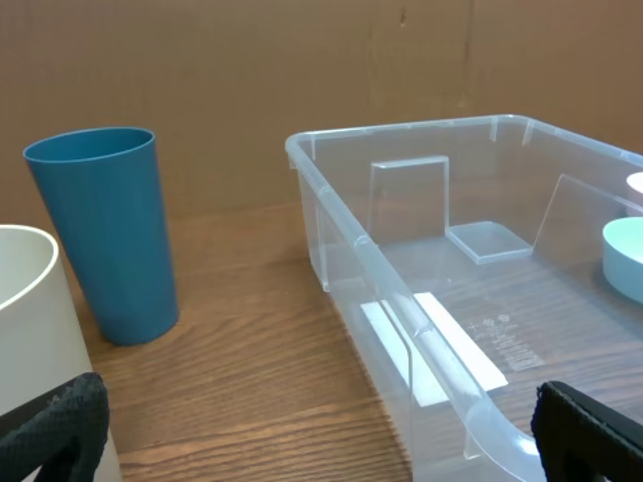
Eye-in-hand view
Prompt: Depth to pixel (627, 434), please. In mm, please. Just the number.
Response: 68

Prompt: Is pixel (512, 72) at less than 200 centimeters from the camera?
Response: Yes.

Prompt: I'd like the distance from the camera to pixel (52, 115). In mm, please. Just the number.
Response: 516

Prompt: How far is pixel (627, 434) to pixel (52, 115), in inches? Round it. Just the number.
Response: 24

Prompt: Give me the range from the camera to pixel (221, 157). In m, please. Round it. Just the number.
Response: 0.59

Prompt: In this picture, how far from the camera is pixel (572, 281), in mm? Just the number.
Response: 431

